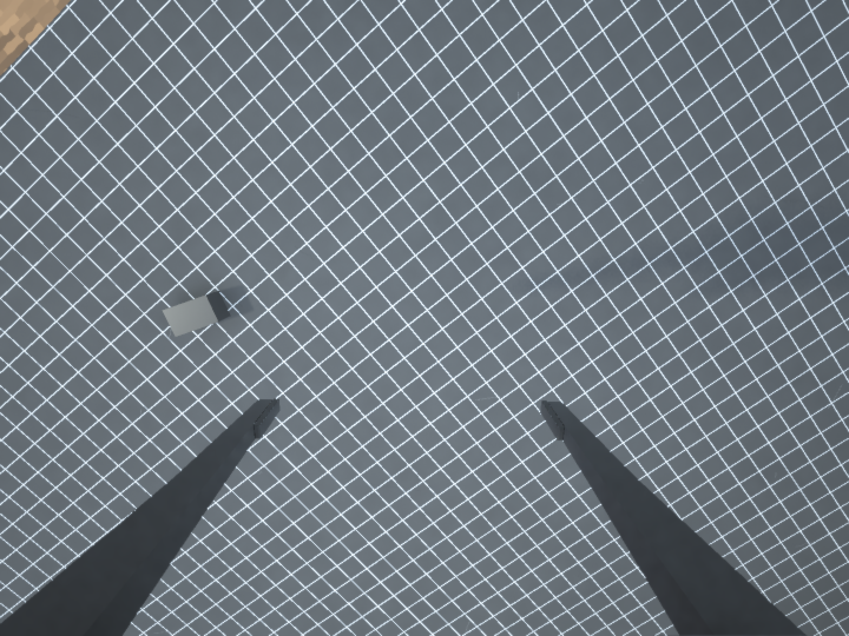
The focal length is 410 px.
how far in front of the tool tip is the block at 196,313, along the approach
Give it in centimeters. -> 10.1 centimeters along the approach axis.
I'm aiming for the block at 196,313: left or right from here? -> I'd say left.
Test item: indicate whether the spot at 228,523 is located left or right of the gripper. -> Going by the photo, left.
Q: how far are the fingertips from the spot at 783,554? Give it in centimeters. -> I'd put it at 34.9 centimeters.
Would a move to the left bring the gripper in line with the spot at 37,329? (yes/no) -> yes
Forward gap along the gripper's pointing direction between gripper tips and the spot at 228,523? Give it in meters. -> The spot at 228,523: 0.113 meters.
